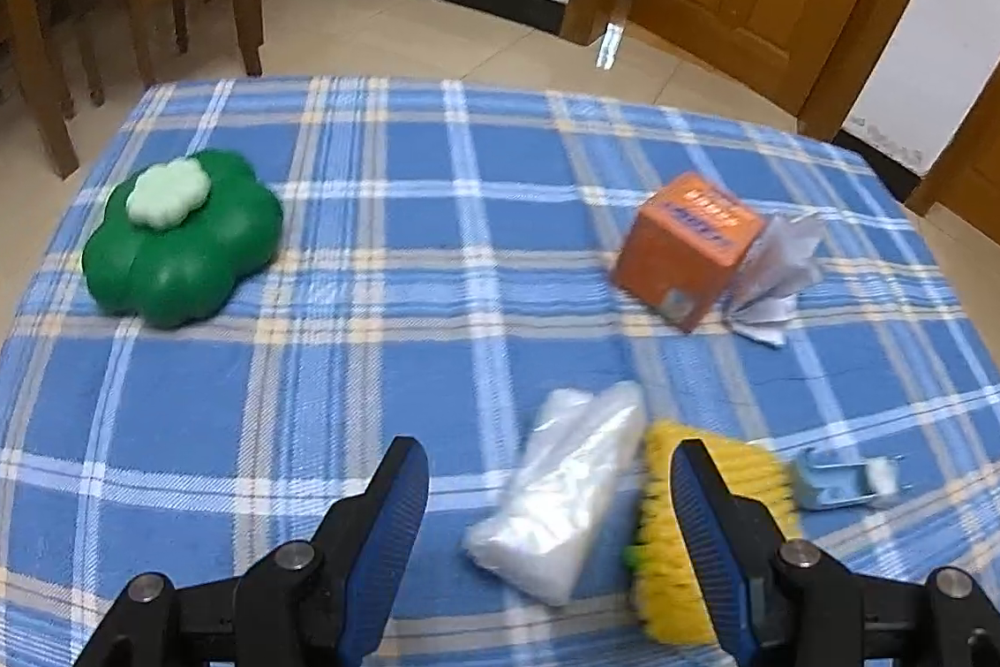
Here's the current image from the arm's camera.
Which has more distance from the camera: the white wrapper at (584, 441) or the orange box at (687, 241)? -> orange box
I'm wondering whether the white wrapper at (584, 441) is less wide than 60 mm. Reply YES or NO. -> YES.
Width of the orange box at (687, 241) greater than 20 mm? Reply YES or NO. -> YES.
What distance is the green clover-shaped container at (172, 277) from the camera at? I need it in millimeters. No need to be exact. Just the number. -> 167
